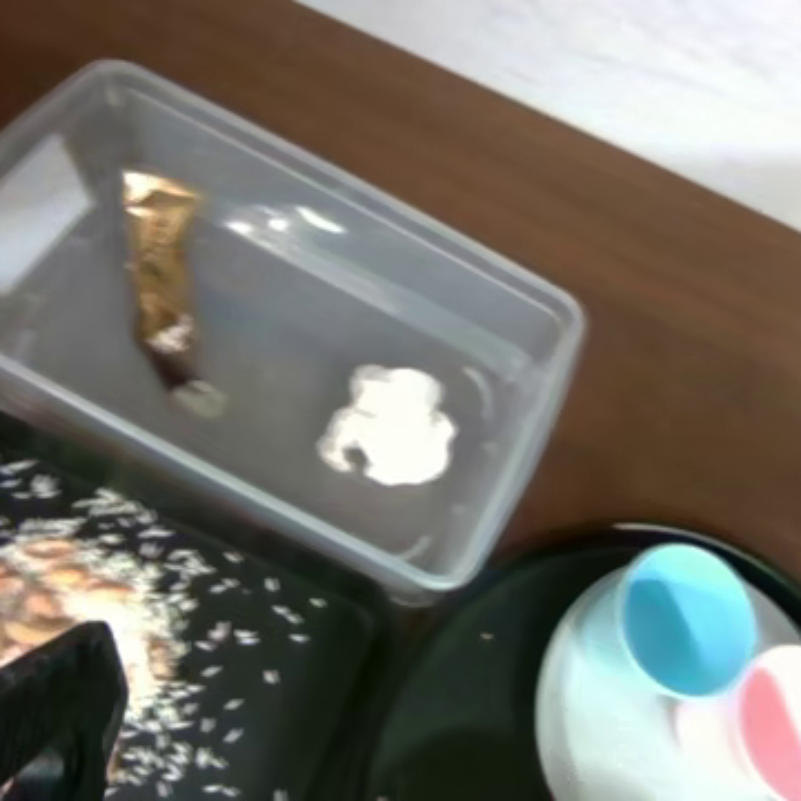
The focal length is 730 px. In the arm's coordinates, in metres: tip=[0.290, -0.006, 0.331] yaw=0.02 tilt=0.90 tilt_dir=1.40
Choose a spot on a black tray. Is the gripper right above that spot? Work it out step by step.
Black tray: at (288, 757)
Spot straight below the gripper: (330, 709)
Offset right in the image ~ -0.020 m
Offset up in the image ~ -0.025 m
Image right, in the arm's axes = (cos(yaw), sin(yaw)) = (cos(0.02), sin(0.02)) = (1.000, 0.020)
Image up, in the arm's axes = (-sin(yaw), cos(yaw)) = (-0.020, 1.000)
Move = offset right * image right + offset up * image up = -0.020 * (1.000, 0.020) + (-0.025) * (-0.020, 1.000) = (-0.019, -0.025) m
Target = tip + move = (0.290, -0.006) + (-0.019, -0.025) = (0.271, -0.031) m
Length of the move = sqrt((-0.019)**2 + (-0.025)**2) = 0.031 m
Lined up (within 0.02 m)? 0.031 >= 0.02, so no
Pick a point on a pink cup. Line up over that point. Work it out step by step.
Pink cup: at (757, 735)
Spot straight below the gripper: (330, 709)
Offset right in the image ~ 0.207 m
Offset up in the image ~ -0.012 m
Image right, in the arm's axes = (cos(yaw), sin(yaw)) = (cos(0.02), sin(0.02)) = (1.000, 0.020)
Image up, in the arm's axes = (-sin(yaw), cos(yaw)) = (-0.020, 1.000)
Move = offset right * image right + offset up * image up = 0.207 * (1.000, 0.020) + (-0.012) * (-0.020, 1.000) = (0.207, -0.008) m
Target = tip + move = (0.290, -0.006) + (0.207, -0.008) = (0.497, -0.014) m
Length of the move = sqrt(0.207**2 + (-0.008)**2) = 0.207 m
Lined up before moving (within 0.02 m)? 0.207 >= 0.02, so no
